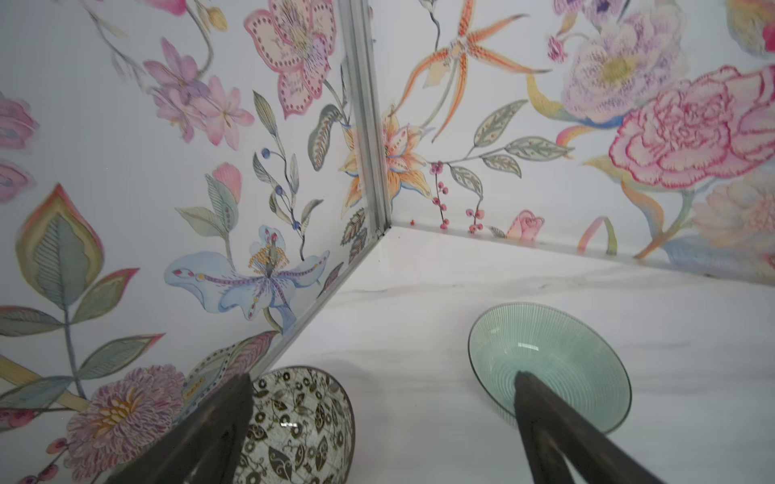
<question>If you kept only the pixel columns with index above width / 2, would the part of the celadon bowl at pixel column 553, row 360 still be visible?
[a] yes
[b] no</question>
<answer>[a]</answer>
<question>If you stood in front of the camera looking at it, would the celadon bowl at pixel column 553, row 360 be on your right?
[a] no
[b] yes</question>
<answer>[a]</answer>
